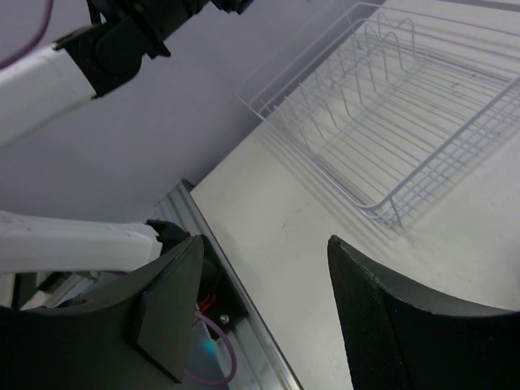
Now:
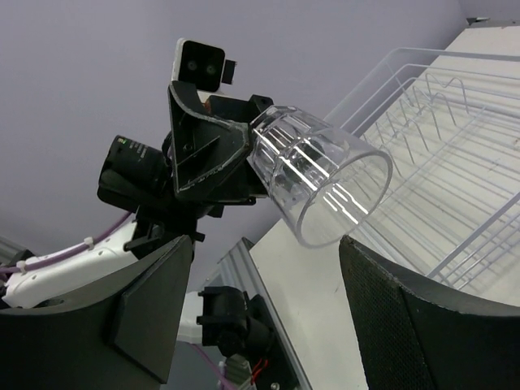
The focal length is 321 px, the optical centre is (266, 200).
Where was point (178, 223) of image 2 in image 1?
moved
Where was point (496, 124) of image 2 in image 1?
[438, 70]
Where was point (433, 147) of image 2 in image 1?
[379, 90]
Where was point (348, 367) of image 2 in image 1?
[295, 294]
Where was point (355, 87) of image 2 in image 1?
[306, 22]
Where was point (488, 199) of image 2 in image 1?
[428, 138]
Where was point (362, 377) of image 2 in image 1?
[309, 301]
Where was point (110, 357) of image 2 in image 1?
on the gripper
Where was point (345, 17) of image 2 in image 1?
out of view
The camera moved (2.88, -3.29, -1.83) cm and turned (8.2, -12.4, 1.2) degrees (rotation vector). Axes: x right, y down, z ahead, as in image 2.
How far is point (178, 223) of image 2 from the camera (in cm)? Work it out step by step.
Match in image 1: it moved, so can't triangulate
Depth ≈ 35.2 cm
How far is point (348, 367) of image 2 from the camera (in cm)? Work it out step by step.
Match in image 1: (295, 294)
Lens distortion: small
With the camera's turn undone = (295, 294) rotated by (-8.2, 12.4, -1.2) degrees = (374, 351)
Parallax in x = 374 - 348 = 26 px
Pixels from centre = 374 - 266 = 108 px
Depth = (focal length · move right - pixels from centre · move ahead) / parallax = (321 · 2.88 - 108 · (-1.83)) / 26 = (924.48 - (-197.64)) / 26 = 1122.12 / 26 = 43.2 cm
